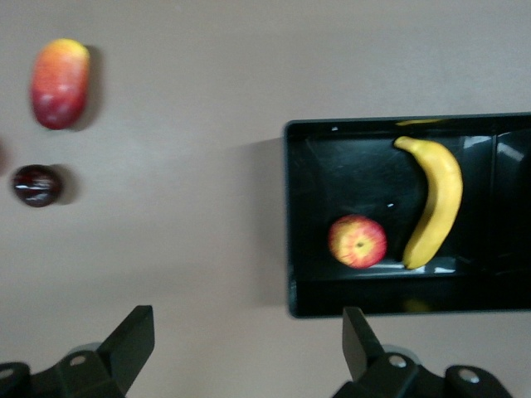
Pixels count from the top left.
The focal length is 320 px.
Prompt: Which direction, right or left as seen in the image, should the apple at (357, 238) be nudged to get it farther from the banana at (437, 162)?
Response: Left.

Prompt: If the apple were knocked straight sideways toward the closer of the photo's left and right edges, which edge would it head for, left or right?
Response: Right.

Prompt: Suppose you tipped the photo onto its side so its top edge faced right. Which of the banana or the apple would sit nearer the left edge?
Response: The apple.

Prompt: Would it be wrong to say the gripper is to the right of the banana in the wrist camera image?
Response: Yes.

